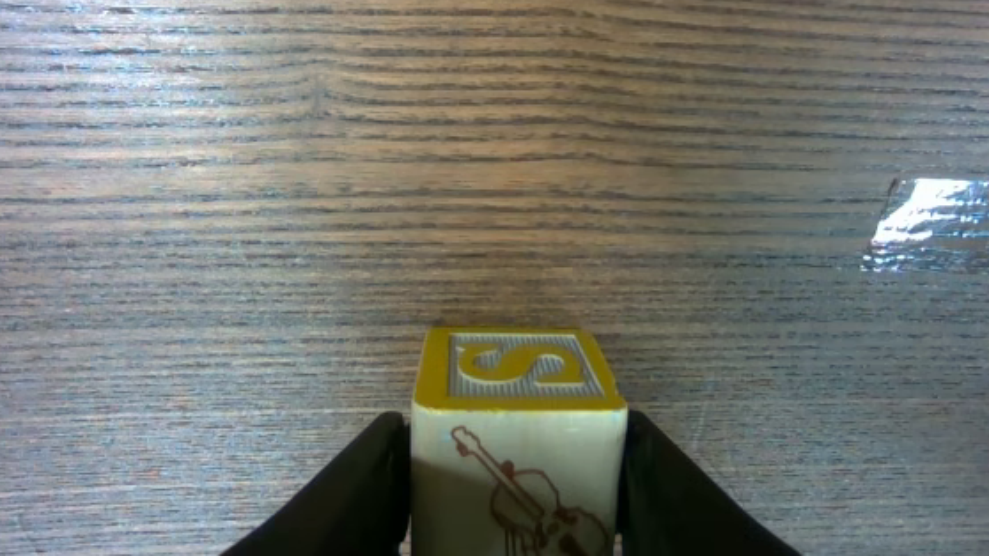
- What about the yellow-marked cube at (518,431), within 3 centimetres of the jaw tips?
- Yep
